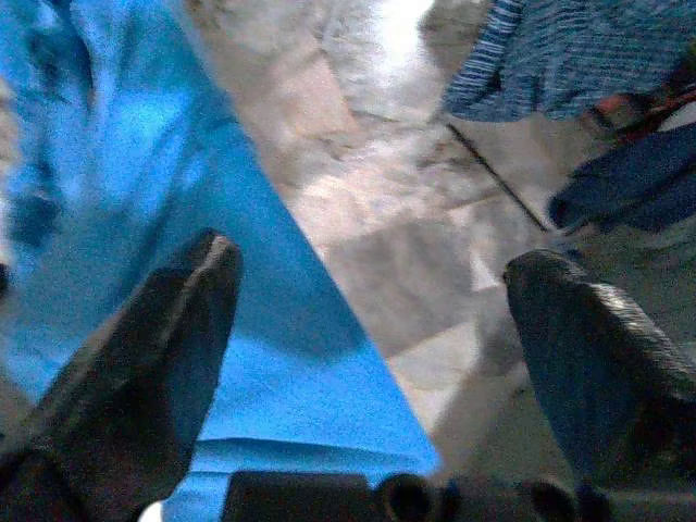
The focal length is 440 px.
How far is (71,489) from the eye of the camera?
0.188 ft

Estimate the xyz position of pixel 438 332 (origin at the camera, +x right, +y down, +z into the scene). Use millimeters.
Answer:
(223, 185, 1077)

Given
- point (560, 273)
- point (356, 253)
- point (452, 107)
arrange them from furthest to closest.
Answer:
point (356, 253)
point (452, 107)
point (560, 273)

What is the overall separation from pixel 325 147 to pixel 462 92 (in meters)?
0.411

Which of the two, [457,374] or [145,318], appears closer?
[145,318]

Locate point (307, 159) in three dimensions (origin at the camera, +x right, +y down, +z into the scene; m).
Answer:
(-0.099, -0.238, 1.076)

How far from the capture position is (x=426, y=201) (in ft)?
3.909

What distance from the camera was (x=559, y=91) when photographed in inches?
32.15

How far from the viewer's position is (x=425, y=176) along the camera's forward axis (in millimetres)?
1218

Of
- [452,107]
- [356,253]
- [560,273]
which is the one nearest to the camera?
[560,273]

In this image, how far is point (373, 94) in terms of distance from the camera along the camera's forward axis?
1.230 meters

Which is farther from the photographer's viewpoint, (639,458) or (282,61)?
(282,61)

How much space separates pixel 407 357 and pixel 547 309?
3.182 ft

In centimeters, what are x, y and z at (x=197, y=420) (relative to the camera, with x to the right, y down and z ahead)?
(-2.5, 2.8, 7.4)

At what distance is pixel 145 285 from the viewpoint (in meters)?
0.072

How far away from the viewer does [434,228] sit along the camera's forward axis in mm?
1172

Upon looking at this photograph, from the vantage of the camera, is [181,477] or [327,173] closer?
[181,477]

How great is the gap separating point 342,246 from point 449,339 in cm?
35.1

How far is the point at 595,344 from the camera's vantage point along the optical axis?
0.068 meters

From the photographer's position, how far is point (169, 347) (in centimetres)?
6.1

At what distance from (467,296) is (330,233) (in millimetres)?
400

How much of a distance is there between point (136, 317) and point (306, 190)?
1000mm

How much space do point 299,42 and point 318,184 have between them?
1.362 feet
